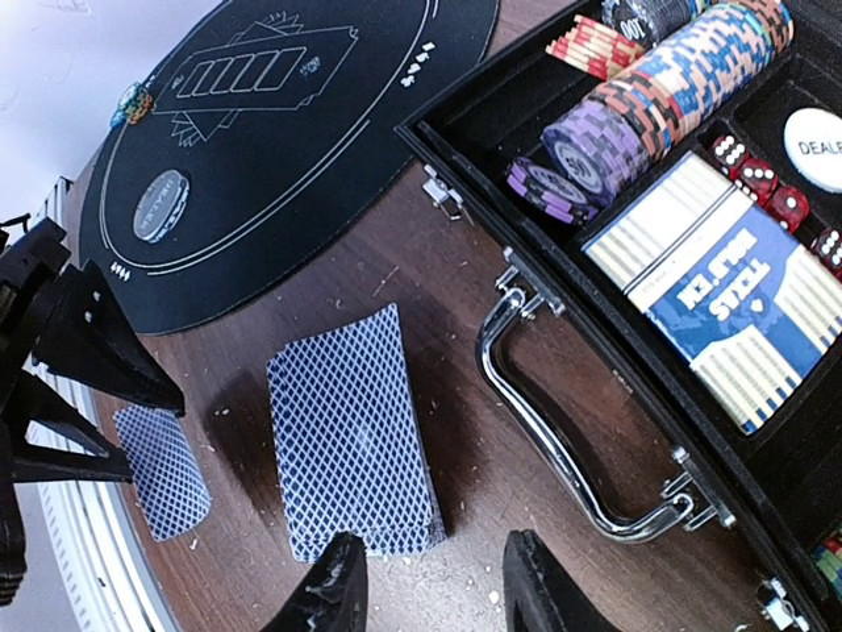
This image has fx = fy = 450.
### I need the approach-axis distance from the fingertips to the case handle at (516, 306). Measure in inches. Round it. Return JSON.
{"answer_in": 3}

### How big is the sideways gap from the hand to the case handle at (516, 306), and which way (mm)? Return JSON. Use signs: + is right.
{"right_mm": 31}

